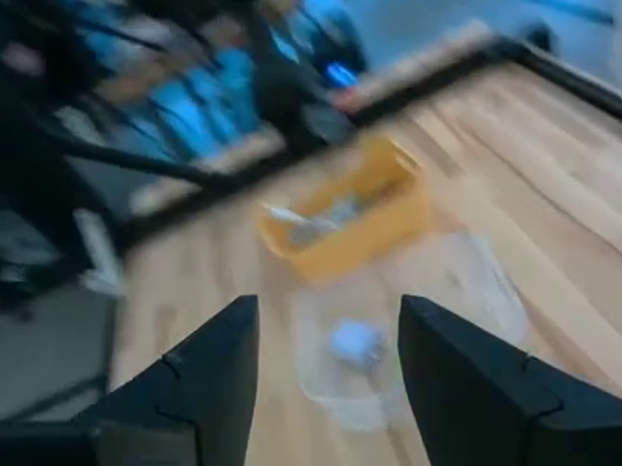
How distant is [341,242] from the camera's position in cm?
58.5

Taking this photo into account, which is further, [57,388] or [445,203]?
[57,388]

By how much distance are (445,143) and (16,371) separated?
207.2 cm

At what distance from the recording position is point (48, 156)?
733mm

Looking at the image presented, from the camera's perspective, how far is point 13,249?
82.2cm

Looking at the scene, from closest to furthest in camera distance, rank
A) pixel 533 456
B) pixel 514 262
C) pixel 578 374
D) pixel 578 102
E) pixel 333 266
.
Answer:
pixel 533 456, pixel 578 374, pixel 514 262, pixel 333 266, pixel 578 102

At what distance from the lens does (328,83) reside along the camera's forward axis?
2.834 ft

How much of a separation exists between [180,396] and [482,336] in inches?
2.02

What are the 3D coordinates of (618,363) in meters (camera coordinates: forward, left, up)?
(0.426, -0.256, -0.110)

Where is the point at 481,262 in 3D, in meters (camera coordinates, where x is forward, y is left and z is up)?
(0.558, -0.186, -0.032)

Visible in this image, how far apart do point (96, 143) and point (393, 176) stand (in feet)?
1.520

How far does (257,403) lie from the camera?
53.2 centimetres

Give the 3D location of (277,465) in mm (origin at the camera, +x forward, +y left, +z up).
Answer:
(472, 32, -221)

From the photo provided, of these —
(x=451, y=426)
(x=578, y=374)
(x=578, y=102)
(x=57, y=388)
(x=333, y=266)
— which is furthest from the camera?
(x=57, y=388)

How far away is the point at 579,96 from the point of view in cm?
69.2

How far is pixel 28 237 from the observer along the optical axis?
0.840 meters

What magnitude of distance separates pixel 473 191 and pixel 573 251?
0.153 metres

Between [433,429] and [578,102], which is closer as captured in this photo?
[433,429]

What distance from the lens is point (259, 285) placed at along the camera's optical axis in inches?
26.37

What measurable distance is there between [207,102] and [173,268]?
3.560ft

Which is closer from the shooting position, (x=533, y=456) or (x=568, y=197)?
(x=533, y=456)

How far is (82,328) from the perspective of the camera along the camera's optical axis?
6.720 feet
